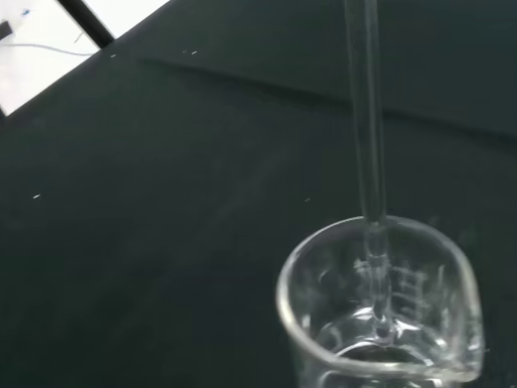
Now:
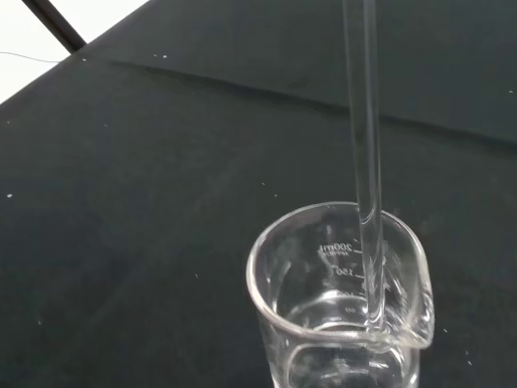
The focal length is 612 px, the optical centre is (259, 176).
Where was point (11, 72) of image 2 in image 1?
[42, 65]
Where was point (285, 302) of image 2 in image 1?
[315, 320]
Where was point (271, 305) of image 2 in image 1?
[301, 326]
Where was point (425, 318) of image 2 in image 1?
[473, 347]
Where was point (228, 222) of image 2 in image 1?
[256, 228]
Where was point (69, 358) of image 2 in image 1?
[92, 367]
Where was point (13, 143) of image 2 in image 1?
[40, 141]
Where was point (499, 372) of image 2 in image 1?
out of view
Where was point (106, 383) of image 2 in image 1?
out of view
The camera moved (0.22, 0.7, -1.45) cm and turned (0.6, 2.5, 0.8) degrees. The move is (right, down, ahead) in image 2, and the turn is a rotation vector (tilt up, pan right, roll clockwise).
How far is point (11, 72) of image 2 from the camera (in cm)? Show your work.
In image 1: (42, 65)
Lens distortion: small
Without the rotation = (42, 65) rotated by (-0.6, -2.5, -0.8) degrees = (10, 73)
Disparity in x = 10 − 11 = -1 px, too small to triangulate
Estimated depth ≈ 196.0 cm
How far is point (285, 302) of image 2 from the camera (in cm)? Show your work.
In image 1: (315, 320)
Lens distortion: small
Without the rotation = (315, 320) rotated by (-0.6, -2.5, -0.8) degrees = (290, 326)
Disparity in y = 326 − 302 = 24 px
Pixels from centre = 326 − 176 = 150 px
Depth = (focal length × move down − pixels from centre × move ahead) ÷ disparity = (612 × 0.7 − 150 × (-1.45)) ÷ 24 = (428.4 − (-217.5)) ÷ 24 = 645.9 ÷ 24 = 26.9 cm
